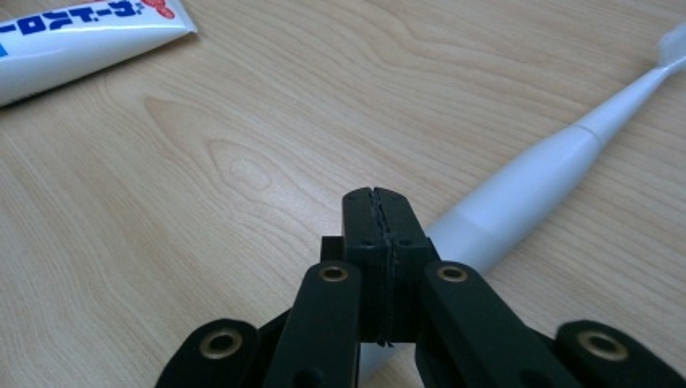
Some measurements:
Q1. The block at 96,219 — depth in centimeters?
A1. not in view

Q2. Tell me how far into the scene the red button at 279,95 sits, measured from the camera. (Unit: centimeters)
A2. no red button visible

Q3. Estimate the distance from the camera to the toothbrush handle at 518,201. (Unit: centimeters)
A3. 13.4

